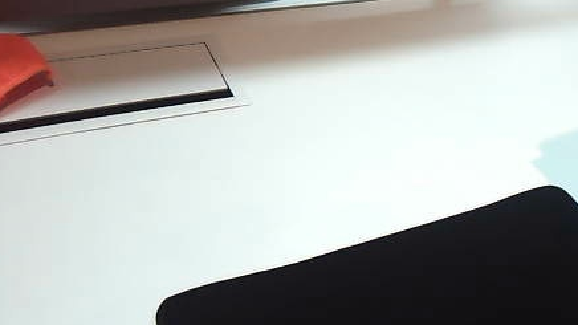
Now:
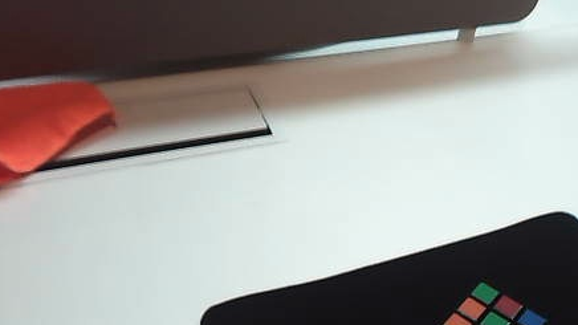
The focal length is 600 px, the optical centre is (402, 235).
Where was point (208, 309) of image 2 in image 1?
[165, 301]
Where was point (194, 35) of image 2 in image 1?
out of view
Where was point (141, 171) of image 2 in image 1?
[82, 139]
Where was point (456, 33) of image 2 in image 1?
out of view
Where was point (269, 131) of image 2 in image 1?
[230, 93]
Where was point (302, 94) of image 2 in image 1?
[266, 51]
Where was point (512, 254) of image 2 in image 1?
[499, 233]
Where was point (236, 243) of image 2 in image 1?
[194, 223]
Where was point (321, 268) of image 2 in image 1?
[292, 251]
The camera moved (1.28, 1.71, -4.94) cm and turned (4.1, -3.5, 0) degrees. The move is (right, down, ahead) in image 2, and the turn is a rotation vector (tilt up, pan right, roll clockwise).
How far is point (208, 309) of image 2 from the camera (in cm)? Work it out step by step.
In image 1: (165, 301)
Lens distortion: small
Corrected for the turn = (165, 301) rotated by (-4.1, 3.5, 0) degrees = (204, 343)
Shift in y = 343 - 309 = 34 px
Pixels from centre = 343 - 235 = 108 px
Depth = (focal length × move down - pixels from centre × move ahead) / shift = (600 × 1.71 - 108 × (-4.94)) / 34 = (1026 - (-533.52)) / 34 = 1559.52 / 34 = 45.9 cm
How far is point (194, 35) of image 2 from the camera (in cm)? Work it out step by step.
In image 1: out of view, so can't triangulate
Estimated depth ≈ 66.1 cm
